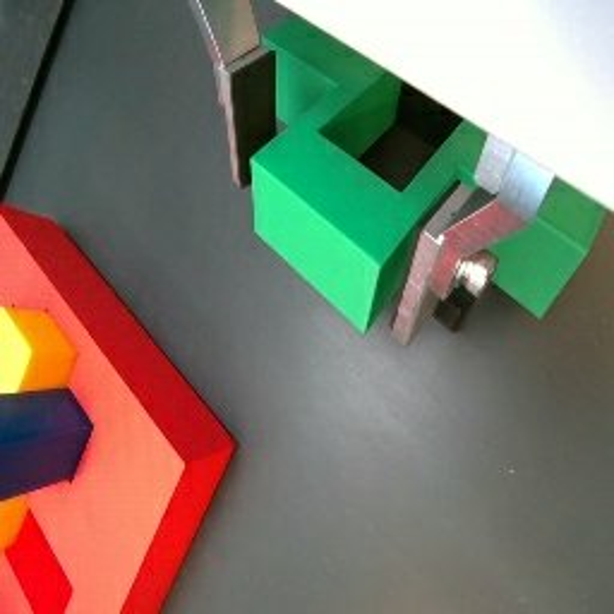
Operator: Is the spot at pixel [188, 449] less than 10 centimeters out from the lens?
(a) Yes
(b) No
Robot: b
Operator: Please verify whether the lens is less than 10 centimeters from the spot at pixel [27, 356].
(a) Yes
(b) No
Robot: b
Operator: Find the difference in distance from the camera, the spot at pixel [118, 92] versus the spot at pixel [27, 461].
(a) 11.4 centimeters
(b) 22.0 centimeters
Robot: a
